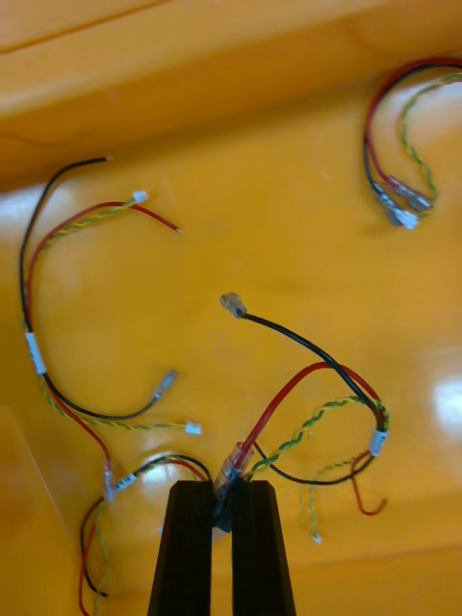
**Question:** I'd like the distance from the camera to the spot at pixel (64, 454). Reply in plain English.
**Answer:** Roughly 22.0cm.

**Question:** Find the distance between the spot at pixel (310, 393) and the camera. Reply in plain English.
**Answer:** The depth is 20.3cm.

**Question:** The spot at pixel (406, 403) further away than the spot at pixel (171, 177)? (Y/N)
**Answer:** Y

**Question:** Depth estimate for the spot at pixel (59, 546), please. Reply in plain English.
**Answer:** Around 23.2cm.

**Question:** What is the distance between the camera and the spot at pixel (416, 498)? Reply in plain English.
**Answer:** I'd estimate 22.1cm.

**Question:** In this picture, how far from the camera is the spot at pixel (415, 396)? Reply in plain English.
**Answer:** Around 20.1cm.

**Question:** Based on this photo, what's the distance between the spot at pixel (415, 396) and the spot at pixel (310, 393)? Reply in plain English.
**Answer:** It comes to 5.6cm.

